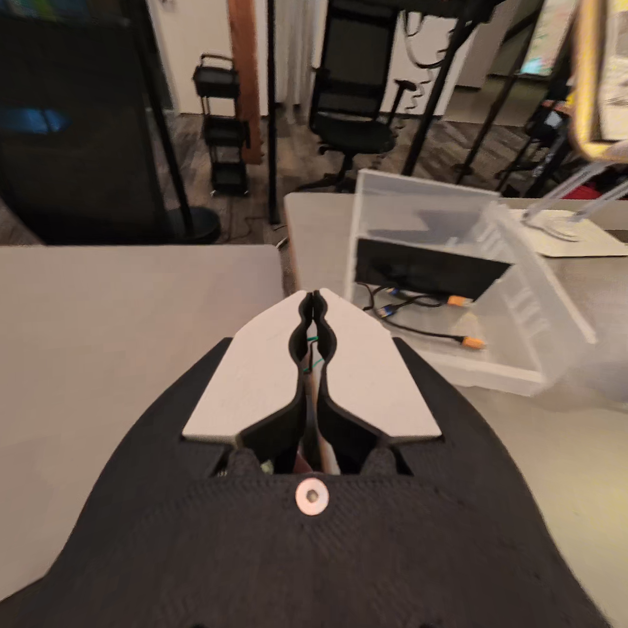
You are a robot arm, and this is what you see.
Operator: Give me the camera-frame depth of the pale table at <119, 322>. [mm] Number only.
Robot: 447
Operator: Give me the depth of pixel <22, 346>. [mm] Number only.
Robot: 401
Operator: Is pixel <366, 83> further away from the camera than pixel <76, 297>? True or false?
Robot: true
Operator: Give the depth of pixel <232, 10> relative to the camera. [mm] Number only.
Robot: 1732
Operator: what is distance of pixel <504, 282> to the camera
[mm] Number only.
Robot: 333
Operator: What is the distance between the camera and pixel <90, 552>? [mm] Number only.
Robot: 45
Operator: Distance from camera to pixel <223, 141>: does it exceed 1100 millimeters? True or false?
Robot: true
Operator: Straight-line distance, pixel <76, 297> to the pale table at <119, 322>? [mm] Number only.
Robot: 107
